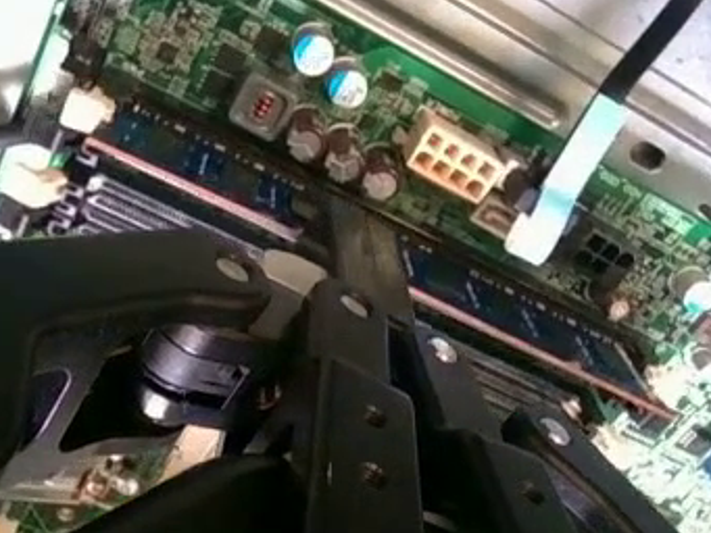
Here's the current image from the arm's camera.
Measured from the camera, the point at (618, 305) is 0.189 m away.
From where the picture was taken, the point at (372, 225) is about 0.160 m away.
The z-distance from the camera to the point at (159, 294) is 0.099 m.
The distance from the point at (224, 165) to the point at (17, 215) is 0.046 m.
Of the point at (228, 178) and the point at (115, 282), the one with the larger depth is the point at (228, 178).
